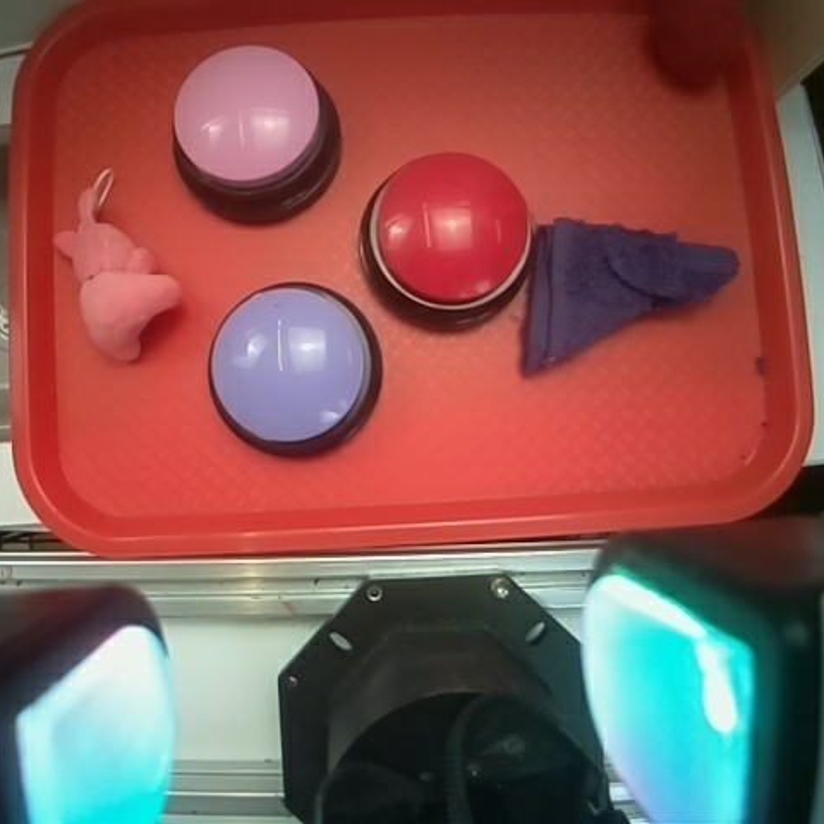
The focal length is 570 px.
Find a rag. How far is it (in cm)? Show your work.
Location: (613, 285)
Edges: (591, 223), (634, 321)
Apparent size = √((634 − 591)² + (321 − 223)²) = 107 px
Physical size ≈ 5.2 cm
Distance from the camera = focal length × physical size ÷ apparent size = 570 × 5.2 ÷ 107 = 27.7 cm
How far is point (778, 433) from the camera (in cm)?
28.0
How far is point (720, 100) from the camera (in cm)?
29.7
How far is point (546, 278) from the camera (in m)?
0.273
